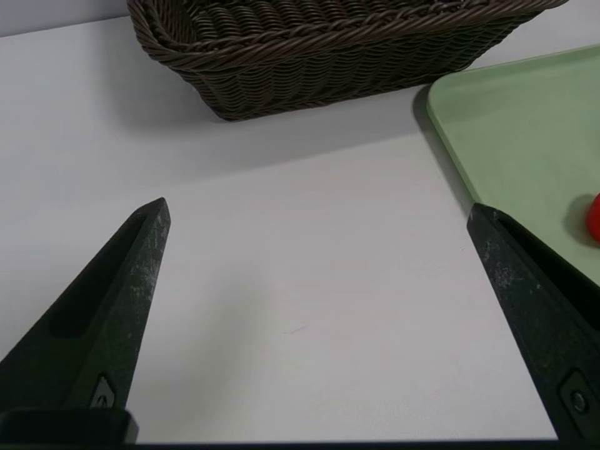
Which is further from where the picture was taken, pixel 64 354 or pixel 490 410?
pixel 490 410

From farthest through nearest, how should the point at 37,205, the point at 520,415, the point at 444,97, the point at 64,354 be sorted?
the point at 444,97
the point at 37,205
the point at 520,415
the point at 64,354

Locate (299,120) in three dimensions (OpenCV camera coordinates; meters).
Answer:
(-0.001, -0.087, 0.336)

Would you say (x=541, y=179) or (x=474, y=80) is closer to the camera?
(x=541, y=179)

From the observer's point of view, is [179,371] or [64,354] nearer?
[64,354]

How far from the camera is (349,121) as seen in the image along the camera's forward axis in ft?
1.104

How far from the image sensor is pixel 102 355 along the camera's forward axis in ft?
0.243

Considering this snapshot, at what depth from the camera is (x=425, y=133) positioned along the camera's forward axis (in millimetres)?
332

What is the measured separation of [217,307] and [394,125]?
0.203 metres

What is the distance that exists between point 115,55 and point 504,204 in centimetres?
35.9

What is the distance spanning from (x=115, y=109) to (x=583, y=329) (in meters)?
0.358

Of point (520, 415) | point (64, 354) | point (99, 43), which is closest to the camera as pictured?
point (64, 354)

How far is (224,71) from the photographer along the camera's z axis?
0.249 metres

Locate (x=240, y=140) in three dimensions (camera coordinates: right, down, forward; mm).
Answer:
(-48, -68, 326)

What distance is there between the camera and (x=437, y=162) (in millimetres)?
319

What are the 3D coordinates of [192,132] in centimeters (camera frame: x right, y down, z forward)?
(-8.9, -7.6, 32.9)

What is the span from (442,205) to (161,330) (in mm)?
216

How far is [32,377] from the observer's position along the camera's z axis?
6.4cm

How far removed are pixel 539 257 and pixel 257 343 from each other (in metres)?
0.188

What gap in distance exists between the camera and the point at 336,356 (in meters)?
0.250

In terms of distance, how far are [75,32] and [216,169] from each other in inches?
8.75

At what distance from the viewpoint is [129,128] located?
1.084ft

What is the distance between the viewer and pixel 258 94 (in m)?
0.300
